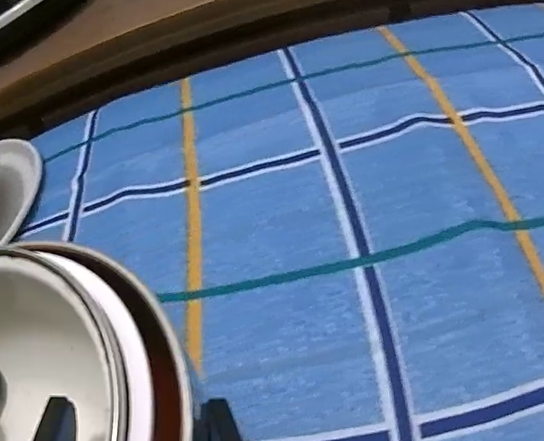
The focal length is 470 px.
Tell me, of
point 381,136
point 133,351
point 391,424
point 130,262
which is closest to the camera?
point 133,351

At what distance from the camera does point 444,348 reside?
0.556 ft

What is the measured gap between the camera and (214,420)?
10.0 centimetres

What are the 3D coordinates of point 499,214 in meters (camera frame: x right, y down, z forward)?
(0.109, -0.007, 0.204)

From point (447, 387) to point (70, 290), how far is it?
135 mm

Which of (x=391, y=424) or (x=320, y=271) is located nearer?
(x=391, y=424)

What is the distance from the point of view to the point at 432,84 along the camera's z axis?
0.277 meters

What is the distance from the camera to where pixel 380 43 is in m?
0.323

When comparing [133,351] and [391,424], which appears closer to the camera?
[133,351]

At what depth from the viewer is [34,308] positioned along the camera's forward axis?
4.87 inches

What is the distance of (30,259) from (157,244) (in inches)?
4.85

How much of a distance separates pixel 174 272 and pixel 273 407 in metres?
0.087

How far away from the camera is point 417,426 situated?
0.500 feet

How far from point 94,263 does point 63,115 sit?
331mm

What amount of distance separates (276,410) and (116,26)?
34.0 cm

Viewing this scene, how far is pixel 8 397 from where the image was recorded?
0.127 meters

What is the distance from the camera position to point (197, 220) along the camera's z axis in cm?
24.6

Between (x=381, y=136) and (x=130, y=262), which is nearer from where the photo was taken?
(x=130, y=262)

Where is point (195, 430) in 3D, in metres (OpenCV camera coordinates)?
(-0.015, 0.044, 0.091)

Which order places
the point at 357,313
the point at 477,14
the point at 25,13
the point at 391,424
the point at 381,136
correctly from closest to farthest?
the point at 391,424, the point at 357,313, the point at 381,136, the point at 477,14, the point at 25,13

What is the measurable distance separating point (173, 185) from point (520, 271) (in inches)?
7.52

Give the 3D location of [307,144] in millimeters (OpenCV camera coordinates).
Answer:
(22, -43, 266)

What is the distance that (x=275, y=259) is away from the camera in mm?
218
